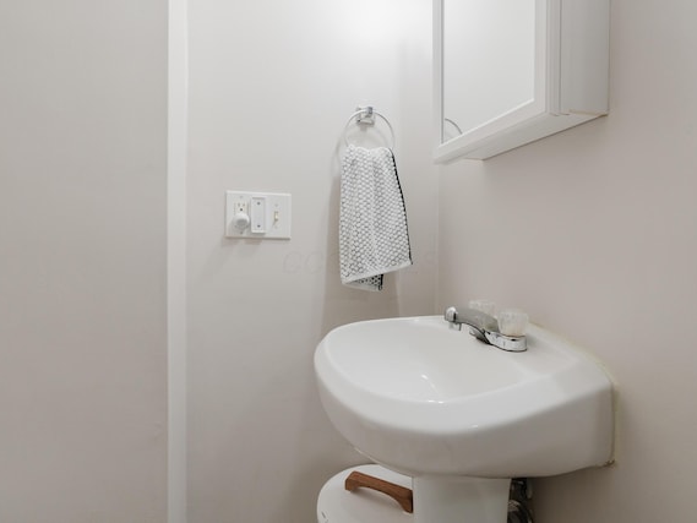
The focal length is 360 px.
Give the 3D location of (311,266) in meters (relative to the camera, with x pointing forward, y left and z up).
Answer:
(1.14, 0.11, -0.02)

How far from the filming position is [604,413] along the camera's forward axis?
20.7 inches

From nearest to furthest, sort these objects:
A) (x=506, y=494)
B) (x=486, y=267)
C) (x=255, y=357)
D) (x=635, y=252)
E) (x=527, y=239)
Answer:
(x=635, y=252) → (x=506, y=494) → (x=527, y=239) → (x=486, y=267) → (x=255, y=357)

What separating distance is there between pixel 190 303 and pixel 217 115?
1.79 ft

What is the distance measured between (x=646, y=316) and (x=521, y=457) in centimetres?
27

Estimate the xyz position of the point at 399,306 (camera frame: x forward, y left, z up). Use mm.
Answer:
(1217, -175, -153)

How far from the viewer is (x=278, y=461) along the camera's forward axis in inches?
43.7

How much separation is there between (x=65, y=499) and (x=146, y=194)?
68 cm

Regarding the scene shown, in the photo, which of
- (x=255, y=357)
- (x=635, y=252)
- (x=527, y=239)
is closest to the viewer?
(x=635, y=252)

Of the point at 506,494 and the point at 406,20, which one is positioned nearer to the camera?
the point at 506,494

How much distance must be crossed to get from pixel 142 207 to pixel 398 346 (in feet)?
2.21

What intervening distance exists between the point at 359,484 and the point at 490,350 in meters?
0.56

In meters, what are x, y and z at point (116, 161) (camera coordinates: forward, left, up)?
(0.80, 0.50, 0.22)

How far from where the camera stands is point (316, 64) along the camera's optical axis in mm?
1130

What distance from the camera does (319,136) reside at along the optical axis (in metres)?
1.14

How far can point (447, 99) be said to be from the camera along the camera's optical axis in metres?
0.97

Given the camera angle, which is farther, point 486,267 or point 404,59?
point 404,59

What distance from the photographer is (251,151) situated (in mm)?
1088

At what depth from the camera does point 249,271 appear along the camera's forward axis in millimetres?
1090

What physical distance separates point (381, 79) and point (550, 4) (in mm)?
692

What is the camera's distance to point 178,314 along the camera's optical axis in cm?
96

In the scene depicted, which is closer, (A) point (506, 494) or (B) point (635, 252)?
(B) point (635, 252)

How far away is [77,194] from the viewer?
0.80 meters
